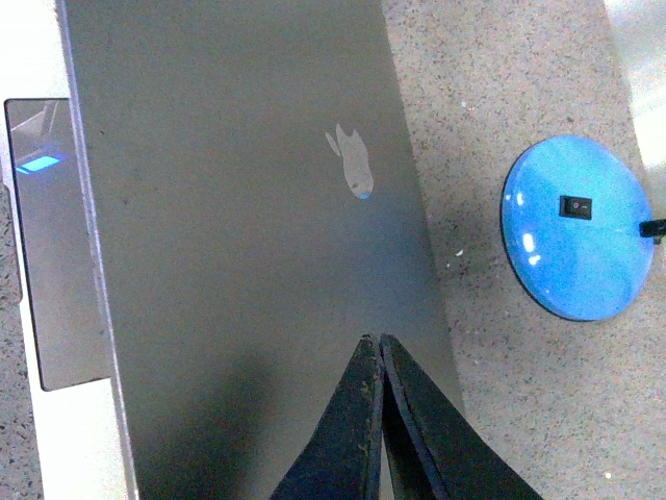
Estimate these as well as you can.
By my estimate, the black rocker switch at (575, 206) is 271mm from the camera.
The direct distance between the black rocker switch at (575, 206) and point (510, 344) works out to 101mm.
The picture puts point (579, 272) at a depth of 282mm.
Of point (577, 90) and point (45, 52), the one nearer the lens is point (45, 52).
